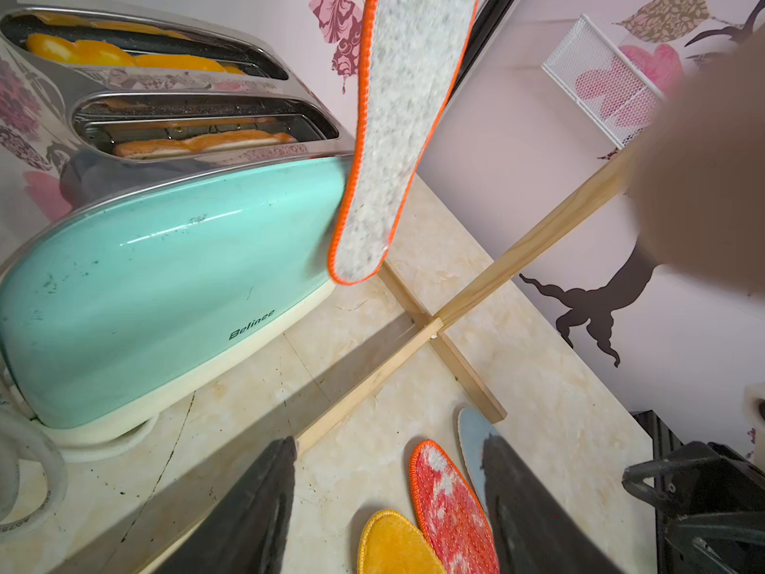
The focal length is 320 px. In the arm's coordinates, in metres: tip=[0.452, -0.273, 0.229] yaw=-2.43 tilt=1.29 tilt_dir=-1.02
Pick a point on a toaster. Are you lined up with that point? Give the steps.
Toaster: at (126, 266)
Where the gripper would land if lowered vertically: (242, 547)
Offset right in the image ≈ -0.097 m
Offset up in the image ≈ 0.062 m
Image right, in the arm's axes = (cos(yaw), sin(yaw)) = (cos(-2.43), sin(-2.43)) = (-0.757, -0.653)
Image up, in the arm's axes = (-sin(yaw), cos(yaw)) = (0.653, -0.757)
Move = offset right × image right + offset up × image up = -0.097 × (-0.757, -0.653) + 0.062 × (0.653, -0.757) = (0.114, 0.016) m
New position = tip + move = (0.452, -0.273) + (0.114, 0.016) = (0.566, -0.257) m
Distance to move = √(0.114² + 0.016²) = 0.115 m
Lined up (within 0.02 m)? 0.115 ≥ 0.02, so no
